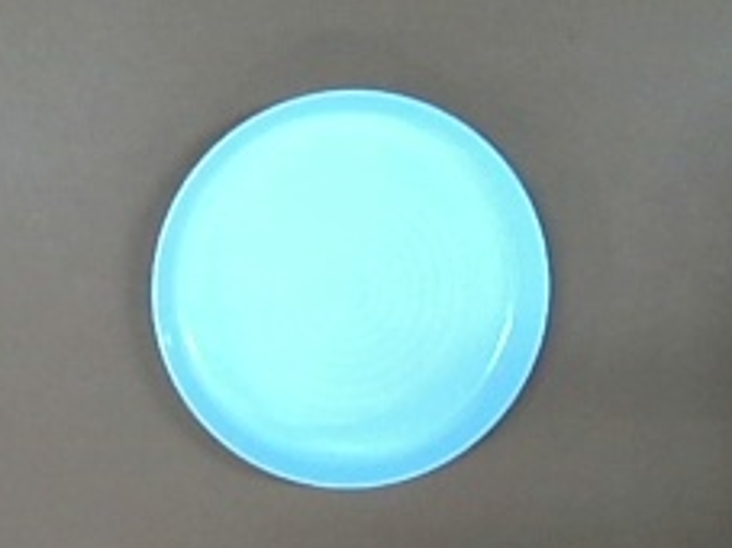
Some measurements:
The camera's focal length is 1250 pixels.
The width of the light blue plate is 19 centimeters.
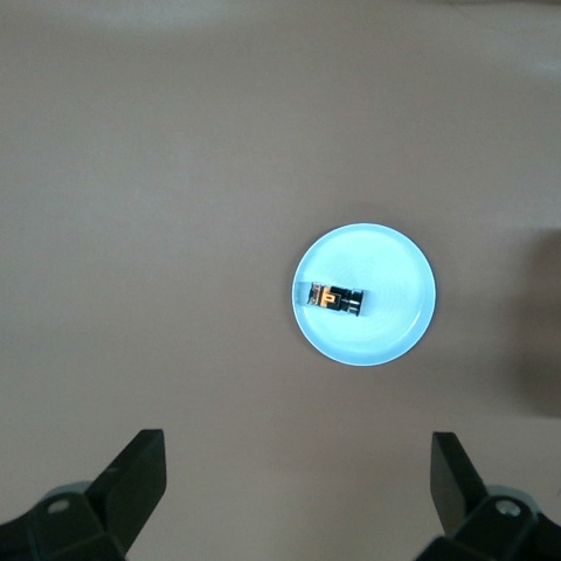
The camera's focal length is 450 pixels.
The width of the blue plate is 19 centimeters.
